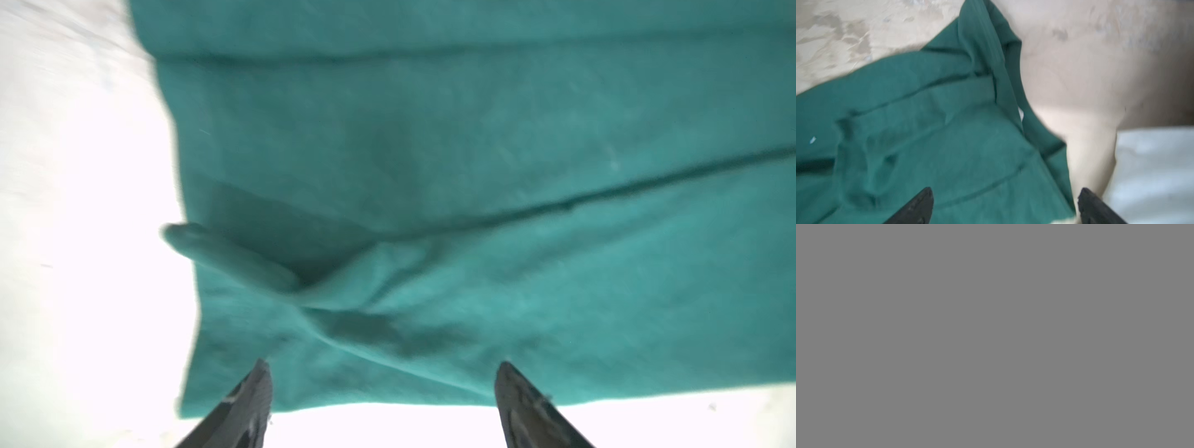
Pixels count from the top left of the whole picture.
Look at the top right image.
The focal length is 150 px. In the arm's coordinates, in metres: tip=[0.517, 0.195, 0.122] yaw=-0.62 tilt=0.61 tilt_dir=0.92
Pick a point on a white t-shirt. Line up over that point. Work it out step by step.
White t-shirt: pixel (1164, 179)
Where the gripper would land: (1003, 171)
Error right in the image ≈ 0.151 m
Error up in the image ≈ 0.000 m
Image right, in the arm's axes = (cos(yaw), sin(yaw)) = (cos(-0.62), sin(-0.62)) = (0.814, -0.581)
Image up, in the arm's axes = (-sin(yaw), cos(yaw)) = (0.581, 0.814)
Move = error right × image right + error up × image up = 0.151 × (0.814, -0.581) + 0.000 × (0.581, 0.814) = (0.123, -0.088) m
Goal = tip + move = (0.517, 0.195) + (0.123, -0.088) = (0.640, 0.107) m
Length of the move = √(0.123² + (-0.088)²) = 0.151 m
Lined up before the move (within 0.02 m)? 0.151 ≥ 0.02, so no
